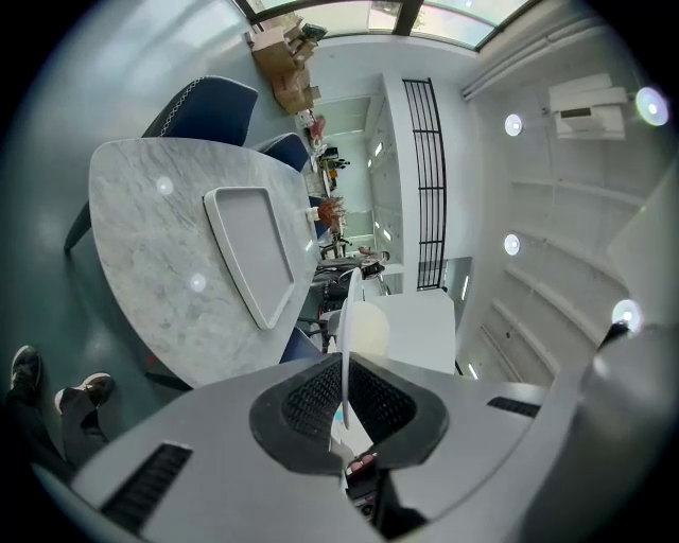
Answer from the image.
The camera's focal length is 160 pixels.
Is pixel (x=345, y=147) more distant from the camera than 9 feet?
Yep.
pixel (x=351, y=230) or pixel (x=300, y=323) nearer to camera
pixel (x=300, y=323)
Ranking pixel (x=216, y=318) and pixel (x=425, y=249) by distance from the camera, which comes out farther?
pixel (x=425, y=249)
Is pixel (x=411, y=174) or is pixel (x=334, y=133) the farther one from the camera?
pixel (x=334, y=133)
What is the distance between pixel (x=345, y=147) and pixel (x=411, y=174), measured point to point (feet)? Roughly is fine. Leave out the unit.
12
